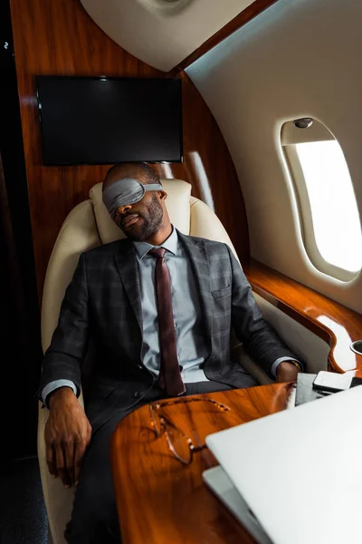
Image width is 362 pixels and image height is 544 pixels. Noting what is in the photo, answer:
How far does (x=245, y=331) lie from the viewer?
1.92 m

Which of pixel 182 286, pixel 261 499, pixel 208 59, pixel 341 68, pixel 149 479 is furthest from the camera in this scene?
pixel 208 59

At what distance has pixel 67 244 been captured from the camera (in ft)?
6.42

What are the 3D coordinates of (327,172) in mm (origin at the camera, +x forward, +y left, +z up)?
(2133, -657, 446)

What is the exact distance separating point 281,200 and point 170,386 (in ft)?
3.85

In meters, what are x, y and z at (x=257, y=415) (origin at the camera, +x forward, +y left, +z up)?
(1.15, -0.18, -0.35)

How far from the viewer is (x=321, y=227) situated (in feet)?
7.57

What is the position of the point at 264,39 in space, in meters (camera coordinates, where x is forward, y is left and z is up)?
(1.75, -0.31, 0.86)

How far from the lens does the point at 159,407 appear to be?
46.3 inches

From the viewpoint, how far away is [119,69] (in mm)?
2396

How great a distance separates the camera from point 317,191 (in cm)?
226

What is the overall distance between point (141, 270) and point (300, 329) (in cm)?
66

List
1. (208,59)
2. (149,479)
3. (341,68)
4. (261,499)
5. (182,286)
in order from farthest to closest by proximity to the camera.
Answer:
(208,59) → (182,286) → (341,68) → (149,479) → (261,499)

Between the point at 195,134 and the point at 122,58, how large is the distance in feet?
1.78

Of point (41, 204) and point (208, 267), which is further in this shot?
point (41, 204)

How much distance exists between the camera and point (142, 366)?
175 cm

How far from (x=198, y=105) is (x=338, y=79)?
1144 millimetres

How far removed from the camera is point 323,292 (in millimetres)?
2184

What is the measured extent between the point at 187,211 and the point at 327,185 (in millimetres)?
652

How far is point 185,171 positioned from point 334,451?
204 centimetres

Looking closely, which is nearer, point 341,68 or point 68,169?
point 341,68

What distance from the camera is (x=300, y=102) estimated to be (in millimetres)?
1839

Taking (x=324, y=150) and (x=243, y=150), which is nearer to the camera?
(x=324, y=150)
